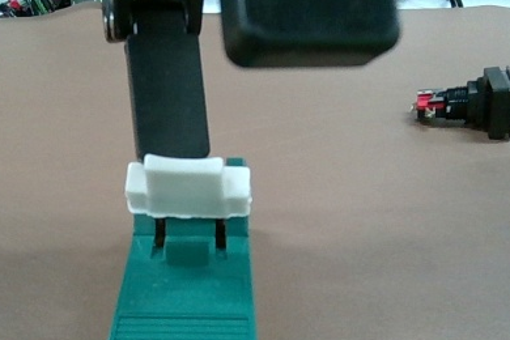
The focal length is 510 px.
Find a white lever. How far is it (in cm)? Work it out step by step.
Location: (188, 190)
Edge pixels: (126, 186), (250, 188)
Size in the image = √((250 − 126)² + (188 − 186)²) = 124 px
Actual size ≈ 4.4 cm
Depth = focal length × actual size / size in the image = 510 × 4.4 / 124 = 18.1 cm
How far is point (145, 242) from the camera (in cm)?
18.2
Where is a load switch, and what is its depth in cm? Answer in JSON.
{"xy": [183, 335], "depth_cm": 14.6}
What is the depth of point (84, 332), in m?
0.188
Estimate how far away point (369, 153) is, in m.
0.311
